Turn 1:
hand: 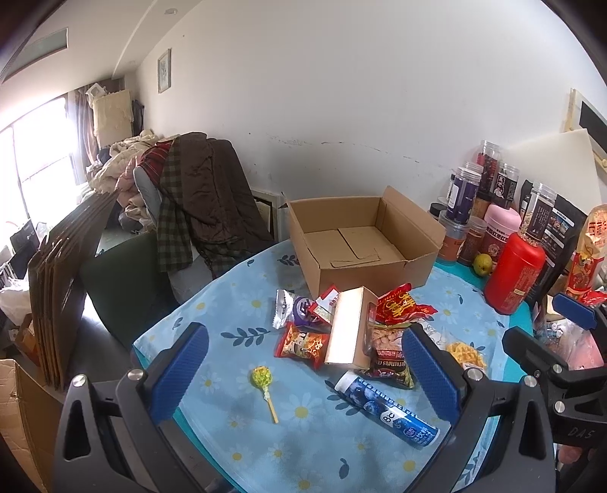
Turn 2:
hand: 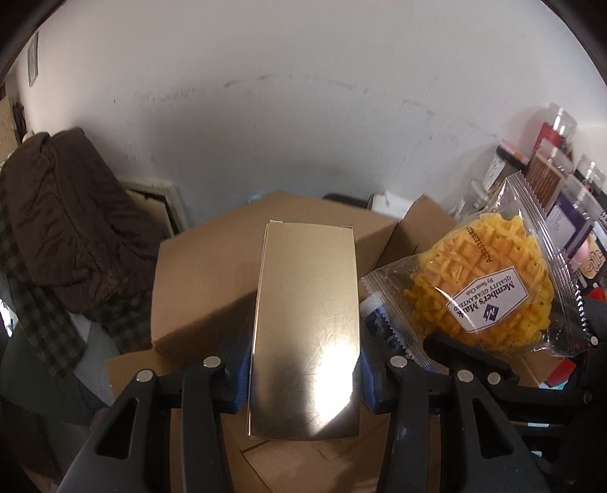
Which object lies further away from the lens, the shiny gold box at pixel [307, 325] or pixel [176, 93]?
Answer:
pixel [176, 93]
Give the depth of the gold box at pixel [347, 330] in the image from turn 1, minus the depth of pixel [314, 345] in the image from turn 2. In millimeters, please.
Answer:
178mm
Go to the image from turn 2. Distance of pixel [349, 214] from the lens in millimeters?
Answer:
approximately 238mm
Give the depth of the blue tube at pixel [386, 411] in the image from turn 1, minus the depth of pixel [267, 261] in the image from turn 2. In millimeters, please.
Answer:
104mm
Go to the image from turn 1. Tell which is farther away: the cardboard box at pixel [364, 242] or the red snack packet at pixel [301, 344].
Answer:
the cardboard box
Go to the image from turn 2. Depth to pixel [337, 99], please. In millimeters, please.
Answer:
approximately 299mm
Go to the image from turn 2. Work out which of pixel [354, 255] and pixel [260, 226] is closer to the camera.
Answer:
pixel [354, 255]
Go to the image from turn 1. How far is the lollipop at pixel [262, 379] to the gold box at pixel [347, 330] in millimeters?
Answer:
approximately 121mm
